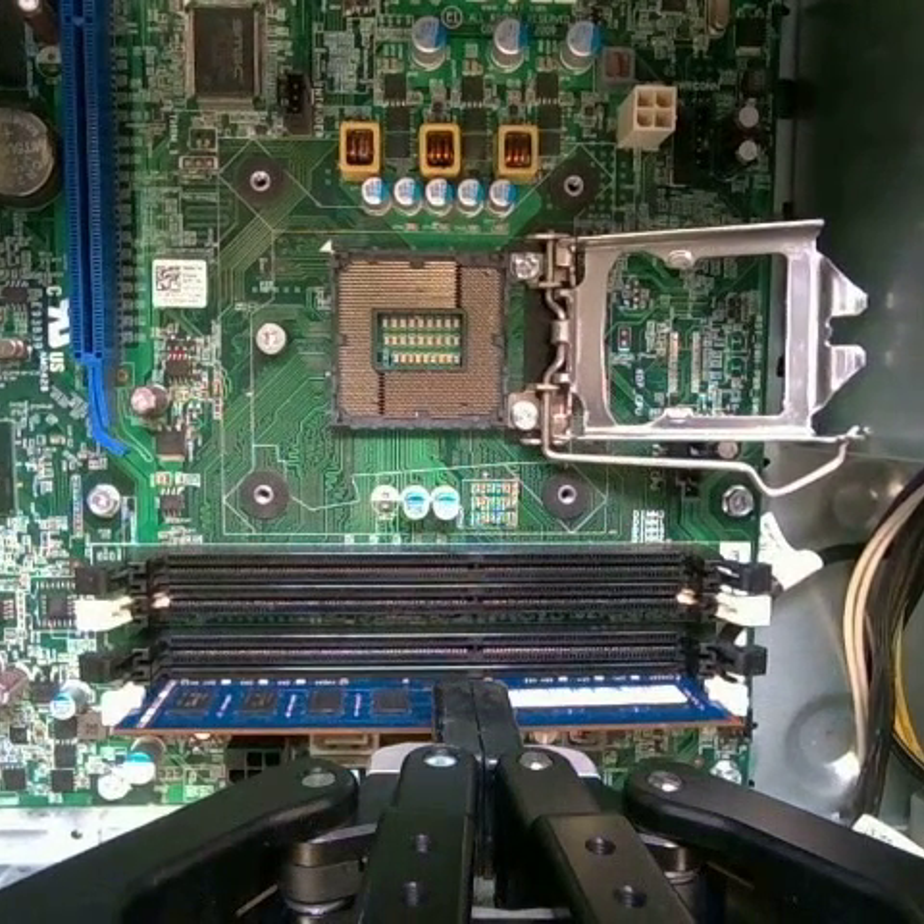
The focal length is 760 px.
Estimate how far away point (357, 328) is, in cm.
18.4
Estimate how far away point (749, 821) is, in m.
0.096
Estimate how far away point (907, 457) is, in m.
0.151
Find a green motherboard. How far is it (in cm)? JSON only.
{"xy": [280, 422], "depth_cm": 18.7}
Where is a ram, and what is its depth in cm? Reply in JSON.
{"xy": [280, 705], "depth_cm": 17.5}
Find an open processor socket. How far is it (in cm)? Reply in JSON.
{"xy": [416, 337], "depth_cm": 18.5}
